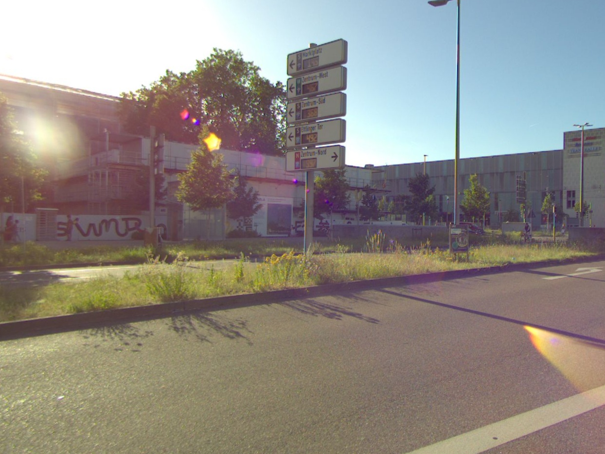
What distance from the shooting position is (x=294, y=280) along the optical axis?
9.33 m

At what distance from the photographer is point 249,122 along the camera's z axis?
59.9m

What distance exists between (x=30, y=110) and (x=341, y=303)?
257 ft

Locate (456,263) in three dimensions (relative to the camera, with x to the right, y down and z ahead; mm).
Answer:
(4100, 942, 12387)

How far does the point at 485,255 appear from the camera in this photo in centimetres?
1511

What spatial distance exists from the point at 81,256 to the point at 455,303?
15.2 m

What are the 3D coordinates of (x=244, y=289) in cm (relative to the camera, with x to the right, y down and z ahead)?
(-97, 102, 841)

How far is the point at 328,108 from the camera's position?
1083 cm

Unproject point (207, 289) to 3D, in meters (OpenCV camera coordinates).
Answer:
(-1.54, 0.99, 8.19)

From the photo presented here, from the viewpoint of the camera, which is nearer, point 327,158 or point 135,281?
point 135,281

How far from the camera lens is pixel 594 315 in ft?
22.3

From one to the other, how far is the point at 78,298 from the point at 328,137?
5.94 metres

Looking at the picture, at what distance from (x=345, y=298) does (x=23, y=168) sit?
18.5 meters

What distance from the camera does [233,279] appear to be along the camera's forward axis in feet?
29.7

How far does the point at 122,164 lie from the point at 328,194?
69.5 feet

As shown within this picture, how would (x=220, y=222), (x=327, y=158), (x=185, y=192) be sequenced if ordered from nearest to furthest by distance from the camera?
(x=327, y=158)
(x=185, y=192)
(x=220, y=222)

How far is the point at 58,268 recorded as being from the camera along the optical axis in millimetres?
15866

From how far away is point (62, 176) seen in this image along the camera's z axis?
65821 millimetres

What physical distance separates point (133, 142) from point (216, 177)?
74.7ft

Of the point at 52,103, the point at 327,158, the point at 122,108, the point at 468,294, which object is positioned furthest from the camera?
the point at 52,103

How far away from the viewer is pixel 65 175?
6381cm

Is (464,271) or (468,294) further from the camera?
(464,271)

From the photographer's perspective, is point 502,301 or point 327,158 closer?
point 502,301
